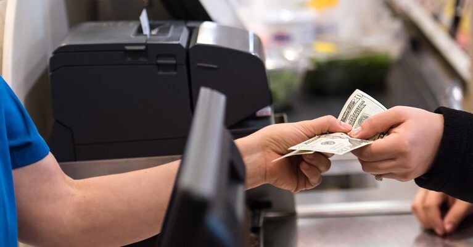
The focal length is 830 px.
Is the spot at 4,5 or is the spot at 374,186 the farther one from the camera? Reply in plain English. The spot at 374,186 is the farther one.
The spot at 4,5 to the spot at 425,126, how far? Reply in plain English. roughly 0.69 m
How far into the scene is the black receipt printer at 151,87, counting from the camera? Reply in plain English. Roughly 1.32 m.
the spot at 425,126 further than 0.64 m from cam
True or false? True.
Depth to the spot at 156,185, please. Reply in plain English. That's 1.20 m.
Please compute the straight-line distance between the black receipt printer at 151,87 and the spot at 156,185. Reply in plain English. Best guess: 0.19 m.
